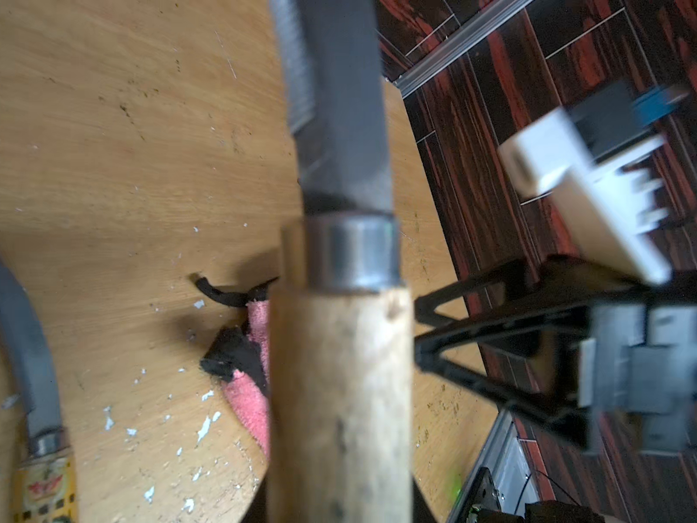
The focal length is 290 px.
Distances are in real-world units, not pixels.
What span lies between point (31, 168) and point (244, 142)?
16.6 cm

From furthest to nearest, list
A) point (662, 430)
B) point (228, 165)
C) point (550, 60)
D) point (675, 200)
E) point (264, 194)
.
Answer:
point (550, 60) > point (675, 200) > point (264, 194) > point (228, 165) > point (662, 430)

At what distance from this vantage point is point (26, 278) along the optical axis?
15.1 centimetres

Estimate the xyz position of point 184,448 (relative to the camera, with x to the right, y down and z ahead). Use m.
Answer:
(-0.108, 0.115, 0.185)

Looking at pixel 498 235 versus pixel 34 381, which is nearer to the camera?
pixel 34 381

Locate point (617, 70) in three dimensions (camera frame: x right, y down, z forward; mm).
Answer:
(445, -297, 517)

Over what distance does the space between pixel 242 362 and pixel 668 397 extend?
0.676 feet

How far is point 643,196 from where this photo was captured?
0.495 ft

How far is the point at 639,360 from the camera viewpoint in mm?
126

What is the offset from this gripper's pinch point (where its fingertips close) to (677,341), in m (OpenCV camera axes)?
(0.134, -0.022, 0.028)

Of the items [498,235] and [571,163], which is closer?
[571,163]

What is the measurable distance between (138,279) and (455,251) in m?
0.63

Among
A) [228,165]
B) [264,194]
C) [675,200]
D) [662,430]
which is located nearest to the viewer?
[662,430]

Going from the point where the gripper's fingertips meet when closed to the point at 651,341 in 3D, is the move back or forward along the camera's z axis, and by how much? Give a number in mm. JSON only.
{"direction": "forward", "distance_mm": 30}

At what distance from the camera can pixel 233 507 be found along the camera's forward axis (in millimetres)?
197

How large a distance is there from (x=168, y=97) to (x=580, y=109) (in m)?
0.29

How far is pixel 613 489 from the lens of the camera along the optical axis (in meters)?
0.56

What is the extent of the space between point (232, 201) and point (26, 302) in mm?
154

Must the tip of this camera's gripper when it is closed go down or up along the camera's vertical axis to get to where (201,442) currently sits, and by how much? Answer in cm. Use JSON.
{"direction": "down", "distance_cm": 6.4}

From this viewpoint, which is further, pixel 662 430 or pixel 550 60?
pixel 550 60

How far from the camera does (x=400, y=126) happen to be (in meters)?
0.64

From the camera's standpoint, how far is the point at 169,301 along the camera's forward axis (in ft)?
0.66

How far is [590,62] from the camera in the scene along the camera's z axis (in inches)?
21.10

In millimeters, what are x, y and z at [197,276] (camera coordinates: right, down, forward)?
(-118, 11, 222)

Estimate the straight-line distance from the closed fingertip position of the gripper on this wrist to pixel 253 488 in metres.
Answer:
0.17

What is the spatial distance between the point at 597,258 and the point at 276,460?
0.616 feet

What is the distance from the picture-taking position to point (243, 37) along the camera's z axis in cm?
33.6
